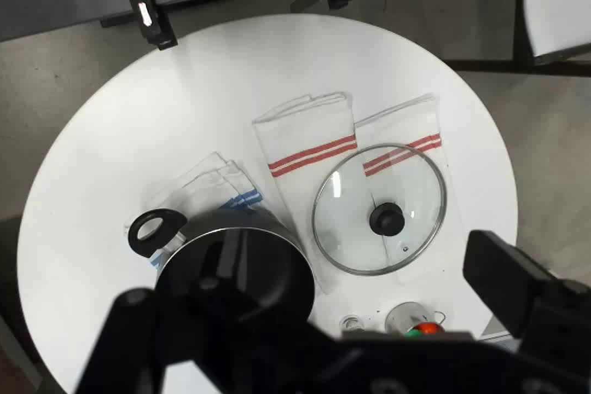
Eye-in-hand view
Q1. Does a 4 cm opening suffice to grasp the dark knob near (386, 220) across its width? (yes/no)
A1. No

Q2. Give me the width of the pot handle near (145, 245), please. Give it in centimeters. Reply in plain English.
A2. Best guess: 5.5 cm.

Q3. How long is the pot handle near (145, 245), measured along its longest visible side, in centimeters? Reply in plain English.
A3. About 7.7 cm.

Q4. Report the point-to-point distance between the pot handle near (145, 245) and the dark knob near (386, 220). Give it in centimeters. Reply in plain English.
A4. Estimated: 38.5 cm.

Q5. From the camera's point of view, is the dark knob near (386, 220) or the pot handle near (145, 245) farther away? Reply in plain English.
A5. The dark knob sits farther back.

